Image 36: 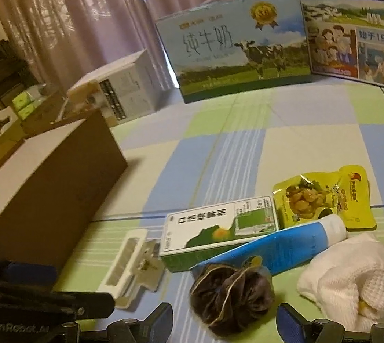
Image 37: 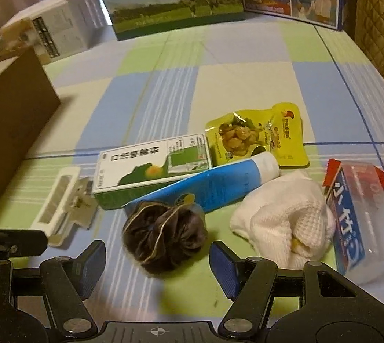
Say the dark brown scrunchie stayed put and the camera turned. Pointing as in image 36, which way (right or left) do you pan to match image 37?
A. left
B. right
B
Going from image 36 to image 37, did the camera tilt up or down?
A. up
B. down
B
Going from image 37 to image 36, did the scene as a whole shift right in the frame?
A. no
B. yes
B
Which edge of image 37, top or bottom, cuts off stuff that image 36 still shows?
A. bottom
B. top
B
